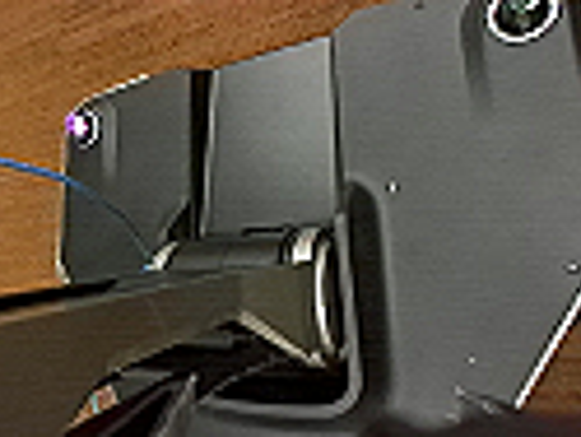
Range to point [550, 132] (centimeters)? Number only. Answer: 37.9
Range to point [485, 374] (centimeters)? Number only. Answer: 37.8
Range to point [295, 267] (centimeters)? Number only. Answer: 33.2
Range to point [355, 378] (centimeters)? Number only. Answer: 38.5
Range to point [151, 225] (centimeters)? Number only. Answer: 53.2
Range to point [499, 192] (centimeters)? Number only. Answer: 38.8
